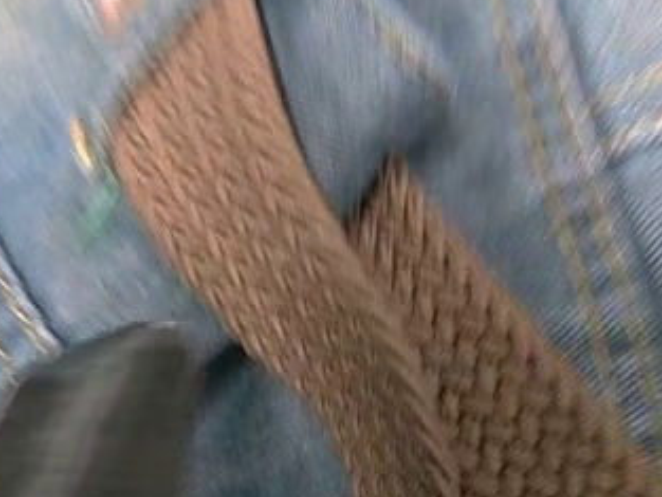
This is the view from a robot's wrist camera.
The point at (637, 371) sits 101 millimetres from the camera.
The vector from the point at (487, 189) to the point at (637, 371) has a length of 34 millimetres.
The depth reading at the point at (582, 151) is 115 millimetres.
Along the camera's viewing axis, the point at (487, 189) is 120 millimetres out.
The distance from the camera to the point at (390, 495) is 100 millimetres.
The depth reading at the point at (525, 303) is 109 millimetres.
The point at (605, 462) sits 91 millimetres from the camera.
